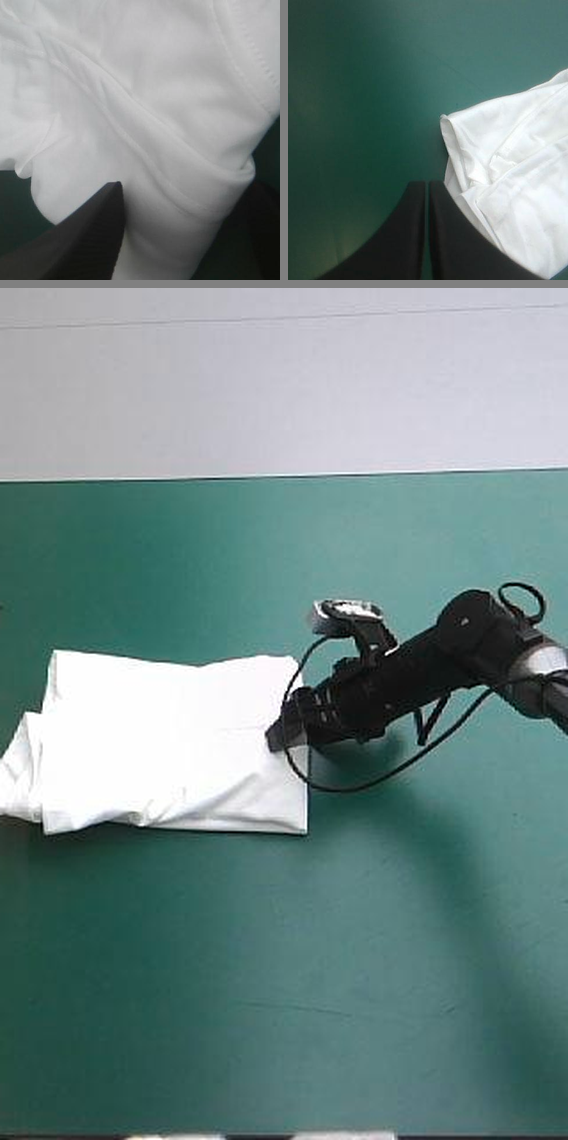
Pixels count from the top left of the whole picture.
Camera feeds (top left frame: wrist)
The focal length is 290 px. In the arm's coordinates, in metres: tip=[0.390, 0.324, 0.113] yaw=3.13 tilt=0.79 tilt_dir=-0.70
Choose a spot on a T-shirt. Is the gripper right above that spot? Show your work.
T-shirt: at (170, 105)
Where the gripper would land: (183, 202)
Error right in the image: about 0.004 m
Error up in the image: about 0.040 m
Image right, in the arm's axes = (cos(yaw), sin(yaw)) = (cos(3.13), sin(3.13)) = (-1.000, 0.012)
Image up, in the arm's axes = (-sin(yaw), cos(yaw)) = (-0.012, -1.000)
Move = error right * image right + error up * image up = 0.004 * (-1.000, 0.012) + 0.040 * (-0.012, -1.000) = (-0.004, -0.040) m
Target = tip + move = (0.390, 0.324) + (-0.004, -0.040) = (0.386, 0.284) m
Distance to move = sqrt((-0.004)^2 + (-0.040)^2) = 0.040 m
Lined up (within 0.02 m)? 0.040 >= 0.02, so no
